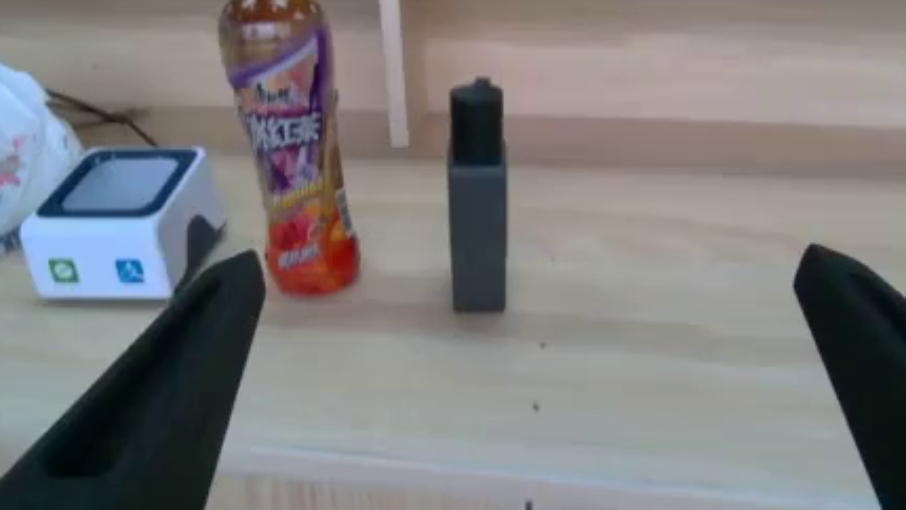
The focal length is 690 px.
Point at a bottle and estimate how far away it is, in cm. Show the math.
Location: (272, 24)
Opposite edges: (243, 121), (335, 108)
Size in pixels = √((335 - 243)² + (121 - 108)²) = 93 px
Physical size ≈ 5.3 cm
Distance from the camera = focal length × physical size / size in pixels = 690 × 5.3 / 93 = 39.3 cm
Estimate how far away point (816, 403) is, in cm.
38.0
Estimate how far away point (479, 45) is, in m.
0.722
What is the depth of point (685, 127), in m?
0.713
